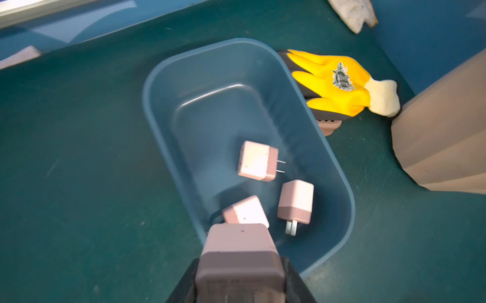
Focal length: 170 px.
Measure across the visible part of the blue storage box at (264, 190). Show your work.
Physical size ≈ 24.2 cm
Edges: (193, 50), (306, 274)
Size in the image = √((306 - 193)² + (274 - 50)²) = 251 px
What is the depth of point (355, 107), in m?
0.246
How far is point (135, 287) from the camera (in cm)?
18.7
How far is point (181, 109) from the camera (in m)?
0.224
